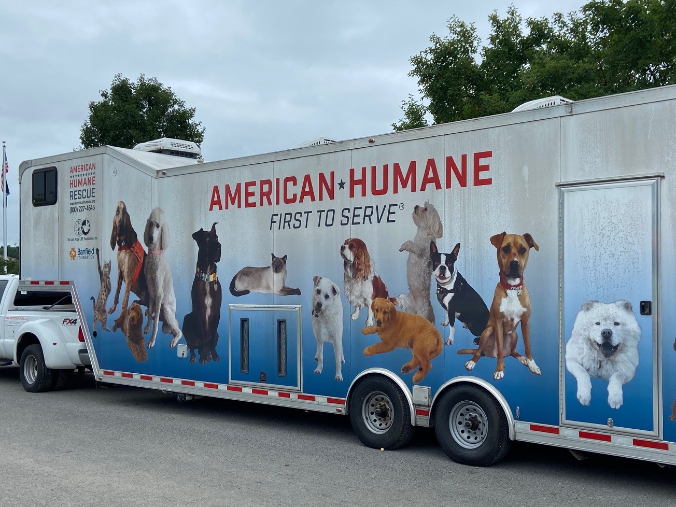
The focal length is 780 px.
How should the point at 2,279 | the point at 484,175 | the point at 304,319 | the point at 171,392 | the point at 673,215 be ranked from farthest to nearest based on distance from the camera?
the point at 2,279, the point at 171,392, the point at 304,319, the point at 484,175, the point at 673,215

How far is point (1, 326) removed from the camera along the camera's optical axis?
1432cm

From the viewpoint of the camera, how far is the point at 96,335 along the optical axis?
39.1ft

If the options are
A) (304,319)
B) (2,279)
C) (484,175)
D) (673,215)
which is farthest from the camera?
(2,279)

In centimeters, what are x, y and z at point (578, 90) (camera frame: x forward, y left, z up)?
(1580, -491, 332)

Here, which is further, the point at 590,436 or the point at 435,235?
the point at 435,235

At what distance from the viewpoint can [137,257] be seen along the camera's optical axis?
1115 cm

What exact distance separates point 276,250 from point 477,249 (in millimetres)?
2822

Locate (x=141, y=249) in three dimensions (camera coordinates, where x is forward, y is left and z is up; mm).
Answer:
(11071, 2711, 54)

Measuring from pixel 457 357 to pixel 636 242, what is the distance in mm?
2068

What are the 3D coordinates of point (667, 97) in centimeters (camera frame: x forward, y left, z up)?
(617, -265, 126)

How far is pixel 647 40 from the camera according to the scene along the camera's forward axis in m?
14.5

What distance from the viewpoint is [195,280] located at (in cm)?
1027

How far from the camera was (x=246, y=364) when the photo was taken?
31.3 ft

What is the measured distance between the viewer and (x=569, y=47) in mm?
16819

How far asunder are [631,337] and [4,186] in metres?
28.2

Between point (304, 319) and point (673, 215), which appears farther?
point (304, 319)

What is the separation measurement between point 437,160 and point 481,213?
757 mm

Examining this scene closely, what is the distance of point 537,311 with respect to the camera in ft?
22.5

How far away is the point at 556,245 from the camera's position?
6.77 m

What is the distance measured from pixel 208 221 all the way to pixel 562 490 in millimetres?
5594

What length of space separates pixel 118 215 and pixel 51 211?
75.3 inches

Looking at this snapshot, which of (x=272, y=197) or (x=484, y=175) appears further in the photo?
(x=272, y=197)
